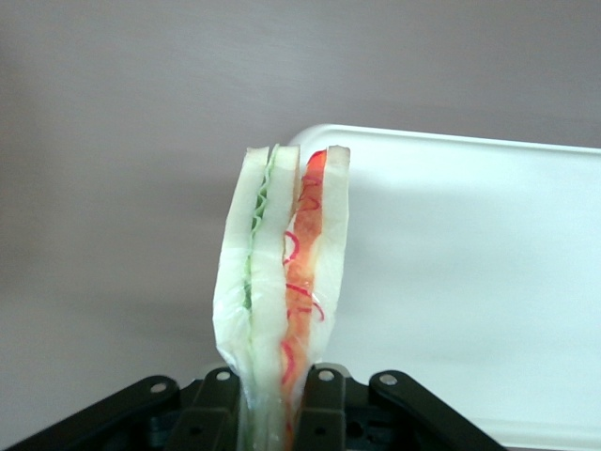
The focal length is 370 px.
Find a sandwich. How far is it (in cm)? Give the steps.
Pixel: (282, 292)
Edge pixels: (215, 285), (337, 304)
Size in the image = √((337 − 215)² + (304 − 285)²) = 123 px
True size ≈ 4.3 cm
Distance from the camera = focal length × true size / size in the image = 370 × 4.3 / 123 = 12.9 cm
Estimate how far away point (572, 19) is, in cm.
24.4
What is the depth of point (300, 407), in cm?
10.6
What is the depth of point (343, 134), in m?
0.261
